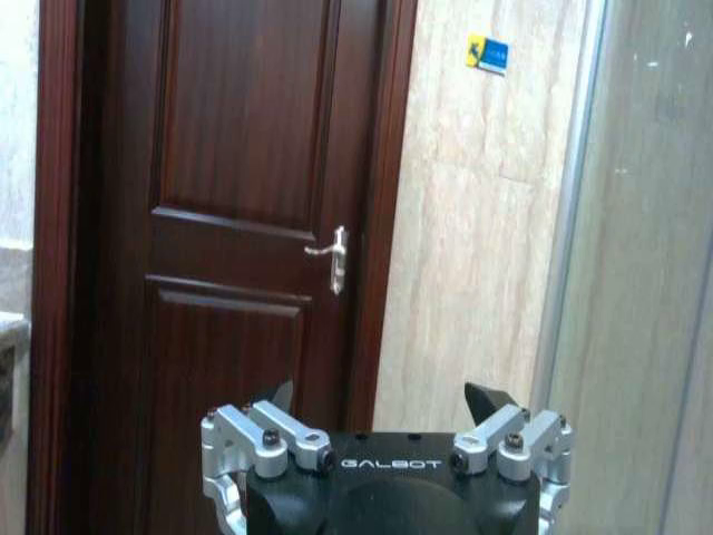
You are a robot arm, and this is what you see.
From the viewpoint of this photo, the spot at (359, 95) is 39.7 inches away.
The distance between the lens and the spot at (460, 185) is 38.7 inches.
From where the picture was taken, the spot at (154, 329) is about 37.3 inches away.
The distance separating the spot at (450, 130) and the spot at (386, 180) is roughly 8.4 inches.
A string stretched from the spot at (460, 185) to the spot at (359, 95) would measure 13.4 inches.
The Euclidean distance from the spot at (154, 329) to the spot at (614, 191) measures 48.6 inches.
Seen from the camera, the spot at (293, 206) lies at a depth of 39.1 inches.
